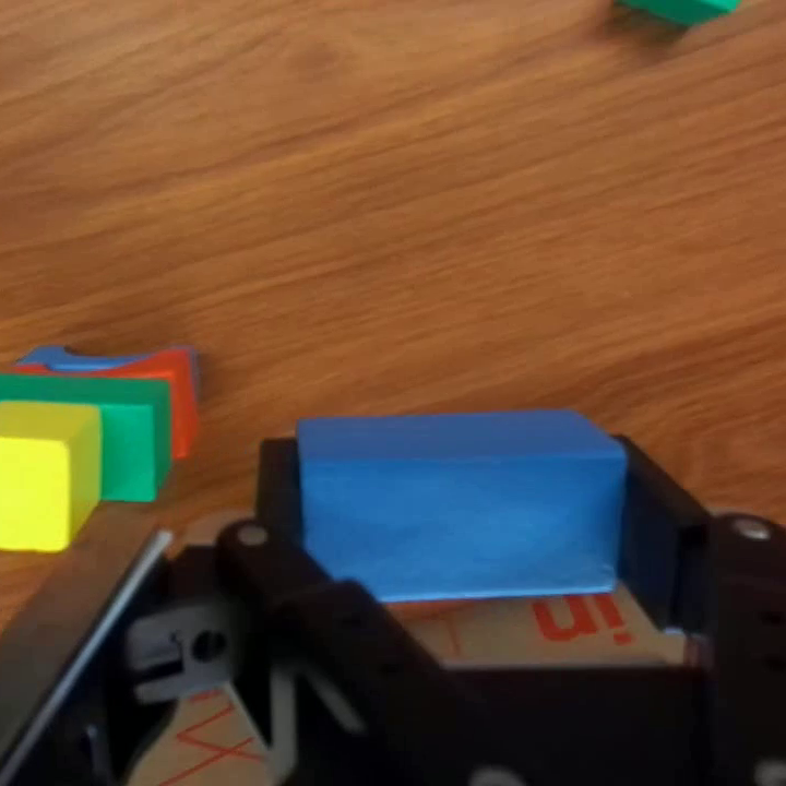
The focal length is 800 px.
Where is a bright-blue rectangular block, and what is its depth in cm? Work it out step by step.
Location: (465, 513)
Opposite edges: (461, 414), (467, 599)
Apparent size = √((467 − 461)² + (599 − 414)²) = 185 px
Physical size ≈ 3.6 cm
Distance = focal length × physical size / apparent size = 800 × 3.6 / 185 = 15.6 cm
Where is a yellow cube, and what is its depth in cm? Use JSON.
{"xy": [23, 475], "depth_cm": 20.1}
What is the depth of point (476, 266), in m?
0.30
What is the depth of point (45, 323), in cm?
31.4
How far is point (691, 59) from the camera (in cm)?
28.3
